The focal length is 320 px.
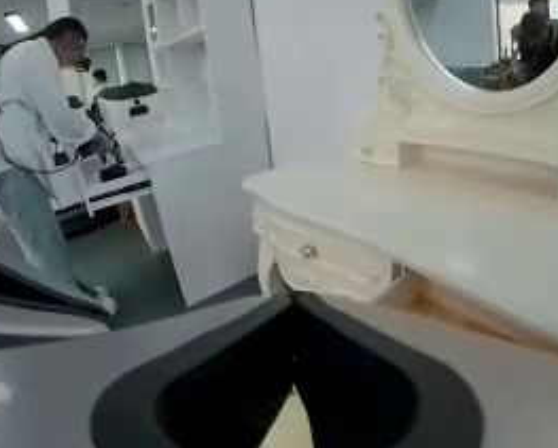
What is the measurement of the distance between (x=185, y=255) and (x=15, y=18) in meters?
3.85

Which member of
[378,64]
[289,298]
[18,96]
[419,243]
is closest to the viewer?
[289,298]

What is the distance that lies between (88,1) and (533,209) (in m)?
4.41

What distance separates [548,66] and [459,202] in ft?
1.14

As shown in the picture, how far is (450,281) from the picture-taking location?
0.41m

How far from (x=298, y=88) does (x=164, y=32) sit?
98.3 centimetres

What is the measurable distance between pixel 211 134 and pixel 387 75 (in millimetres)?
916

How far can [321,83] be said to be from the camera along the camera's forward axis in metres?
1.04

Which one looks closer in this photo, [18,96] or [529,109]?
[529,109]

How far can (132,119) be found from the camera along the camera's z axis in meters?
2.37

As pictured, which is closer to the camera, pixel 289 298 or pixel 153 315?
pixel 289 298

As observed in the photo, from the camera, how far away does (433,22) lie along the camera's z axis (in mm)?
640

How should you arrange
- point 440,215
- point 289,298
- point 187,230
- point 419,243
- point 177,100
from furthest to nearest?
point 177,100 > point 187,230 > point 440,215 > point 419,243 > point 289,298

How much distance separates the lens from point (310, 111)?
1150 mm

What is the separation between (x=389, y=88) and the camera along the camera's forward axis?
2.572ft

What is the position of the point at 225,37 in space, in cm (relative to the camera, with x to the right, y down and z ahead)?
(-24.0, -77.4, 119.5)

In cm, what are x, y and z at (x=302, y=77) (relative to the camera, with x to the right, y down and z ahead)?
(8.3, -54.5, 111.2)

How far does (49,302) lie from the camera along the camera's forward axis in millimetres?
114

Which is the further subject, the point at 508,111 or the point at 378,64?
the point at 378,64

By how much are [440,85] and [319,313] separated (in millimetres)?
768

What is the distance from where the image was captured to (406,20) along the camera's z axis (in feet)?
2.17

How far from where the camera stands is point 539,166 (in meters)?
0.54

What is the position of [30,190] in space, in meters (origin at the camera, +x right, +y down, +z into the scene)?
(-0.985, -0.086, 1.125)
